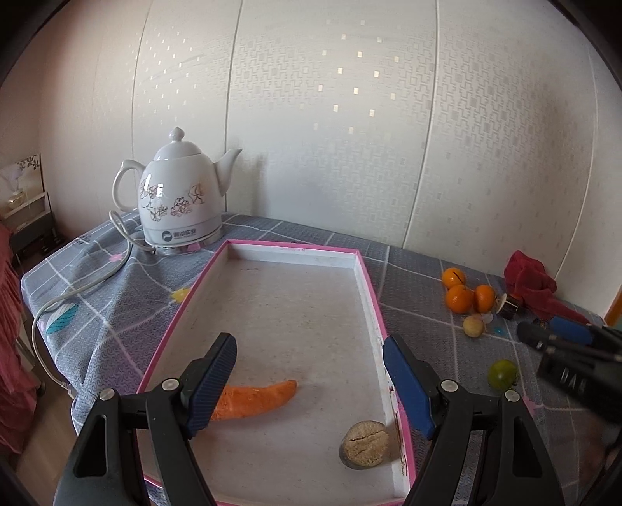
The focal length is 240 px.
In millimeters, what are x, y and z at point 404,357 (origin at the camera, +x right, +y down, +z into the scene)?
(39, 36, 89)

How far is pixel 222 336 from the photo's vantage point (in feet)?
0.340

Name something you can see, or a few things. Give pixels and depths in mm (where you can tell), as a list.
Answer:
- red cloth [533, 284]
- pink-rimmed white tray [369, 296]: 253 mm
- white flowered kettle [181, 195]: 302 mm
- cord [78, 288]
- green fruit [502, 374]: 164 mm
- small yellowish fruit [473, 326]: 232 mm

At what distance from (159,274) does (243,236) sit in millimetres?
166

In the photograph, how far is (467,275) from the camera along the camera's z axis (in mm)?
367

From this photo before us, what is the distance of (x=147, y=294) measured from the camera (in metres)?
0.239

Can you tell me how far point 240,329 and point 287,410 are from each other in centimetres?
9.9

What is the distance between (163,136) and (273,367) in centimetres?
62.4

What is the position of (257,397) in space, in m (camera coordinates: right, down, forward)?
(-0.036, 0.088, 0.149)

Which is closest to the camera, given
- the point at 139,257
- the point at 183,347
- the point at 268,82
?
the point at 183,347

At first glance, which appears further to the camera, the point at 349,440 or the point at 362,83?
the point at 362,83

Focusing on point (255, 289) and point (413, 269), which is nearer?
point (255, 289)

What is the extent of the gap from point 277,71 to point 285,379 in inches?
19.35

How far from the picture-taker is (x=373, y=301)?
24.1cm

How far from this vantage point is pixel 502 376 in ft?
0.533

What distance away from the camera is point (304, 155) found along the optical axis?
40.9 centimetres

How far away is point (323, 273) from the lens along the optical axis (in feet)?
1.076

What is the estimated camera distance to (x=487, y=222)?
1.145ft
